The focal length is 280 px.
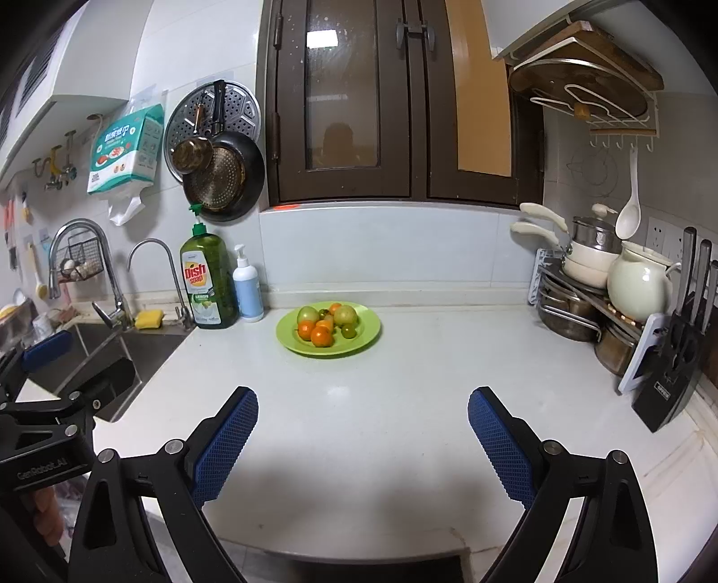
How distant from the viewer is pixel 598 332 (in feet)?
1.533

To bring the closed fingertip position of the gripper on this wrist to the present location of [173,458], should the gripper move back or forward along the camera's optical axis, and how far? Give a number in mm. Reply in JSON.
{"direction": "back", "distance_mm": 67}

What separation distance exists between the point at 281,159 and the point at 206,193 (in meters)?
0.209

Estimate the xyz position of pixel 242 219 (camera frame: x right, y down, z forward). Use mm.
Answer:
(-296, -219, 614)

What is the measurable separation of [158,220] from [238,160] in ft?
1.060

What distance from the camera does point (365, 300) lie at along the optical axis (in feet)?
2.281

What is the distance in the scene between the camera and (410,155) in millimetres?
611

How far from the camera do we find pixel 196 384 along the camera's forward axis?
1.402 feet

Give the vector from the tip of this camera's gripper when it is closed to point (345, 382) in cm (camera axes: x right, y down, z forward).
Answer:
(-3.0, 8.7, 31.9)

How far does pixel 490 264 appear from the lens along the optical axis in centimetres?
66.6

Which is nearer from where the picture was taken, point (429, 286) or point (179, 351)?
point (179, 351)

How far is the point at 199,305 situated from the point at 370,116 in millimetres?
626

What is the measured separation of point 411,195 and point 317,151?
26.7cm

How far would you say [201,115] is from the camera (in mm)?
462

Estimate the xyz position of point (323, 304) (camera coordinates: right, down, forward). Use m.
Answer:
(-0.096, -0.008, 0.671)

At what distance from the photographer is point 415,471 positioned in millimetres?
291

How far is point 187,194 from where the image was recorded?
539 mm

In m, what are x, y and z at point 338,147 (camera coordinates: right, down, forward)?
(-0.061, -0.409, 0.617)

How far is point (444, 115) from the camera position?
556mm

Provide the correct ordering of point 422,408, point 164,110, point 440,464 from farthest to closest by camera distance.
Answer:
point 164,110, point 422,408, point 440,464

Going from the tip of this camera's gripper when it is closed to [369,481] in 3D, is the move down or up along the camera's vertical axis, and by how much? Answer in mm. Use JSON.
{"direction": "down", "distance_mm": 168}

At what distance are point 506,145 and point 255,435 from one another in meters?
0.872

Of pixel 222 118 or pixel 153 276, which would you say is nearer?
pixel 222 118

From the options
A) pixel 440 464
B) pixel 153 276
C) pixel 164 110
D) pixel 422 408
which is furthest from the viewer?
pixel 153 276

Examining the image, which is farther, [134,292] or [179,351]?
[134,292]

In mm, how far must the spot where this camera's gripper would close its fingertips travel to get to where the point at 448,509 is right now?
236

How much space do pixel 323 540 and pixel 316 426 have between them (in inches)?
6.70
